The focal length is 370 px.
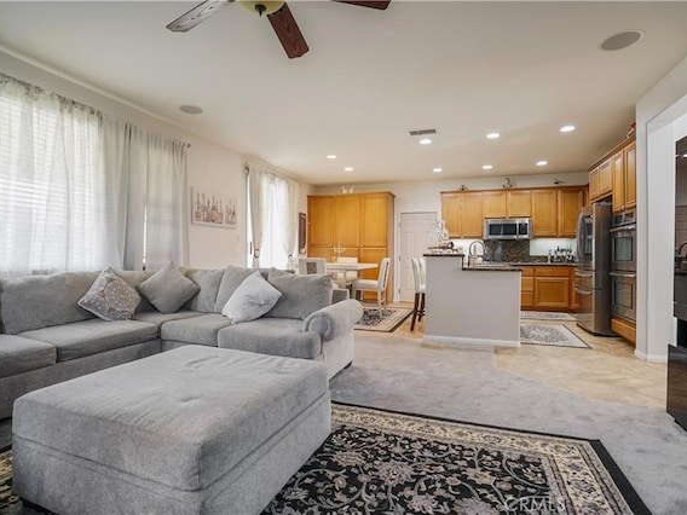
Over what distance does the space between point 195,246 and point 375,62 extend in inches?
126

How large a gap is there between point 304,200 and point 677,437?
695cm

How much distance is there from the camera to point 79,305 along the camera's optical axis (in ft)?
9.87

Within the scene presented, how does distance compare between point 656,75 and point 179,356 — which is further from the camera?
point 656,75

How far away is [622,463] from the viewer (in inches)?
73.9

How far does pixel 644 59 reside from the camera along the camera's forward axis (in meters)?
2.99

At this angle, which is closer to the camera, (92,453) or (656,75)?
(92,453)

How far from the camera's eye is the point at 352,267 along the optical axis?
590cm

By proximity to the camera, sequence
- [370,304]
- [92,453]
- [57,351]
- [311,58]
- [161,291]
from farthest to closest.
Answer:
1. [370,304]
2. [161,291]
3. [311,58]
4. [57,351]
5. [92,453]

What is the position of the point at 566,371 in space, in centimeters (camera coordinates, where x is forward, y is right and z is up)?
(334, 199, -102)

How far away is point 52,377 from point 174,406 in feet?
5.18

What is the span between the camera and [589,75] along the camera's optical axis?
325 centimetres

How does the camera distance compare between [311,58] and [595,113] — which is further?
[595,113]

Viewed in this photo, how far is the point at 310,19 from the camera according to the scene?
8.00 ft

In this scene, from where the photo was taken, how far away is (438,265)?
14.4 ft

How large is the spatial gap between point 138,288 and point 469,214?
609 centimetres

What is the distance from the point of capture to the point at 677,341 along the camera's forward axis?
2.37 meters

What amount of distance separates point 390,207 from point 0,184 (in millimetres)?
6275

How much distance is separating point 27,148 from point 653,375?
221 inches

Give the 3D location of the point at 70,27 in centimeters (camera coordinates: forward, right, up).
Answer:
(253, -190, 160)

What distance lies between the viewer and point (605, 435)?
216 centimetres

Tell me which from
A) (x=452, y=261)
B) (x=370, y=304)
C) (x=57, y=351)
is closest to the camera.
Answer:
(x=57, y=351)

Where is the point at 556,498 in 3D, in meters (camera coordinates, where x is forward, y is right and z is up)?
(1.59, 0.91, -1.03)
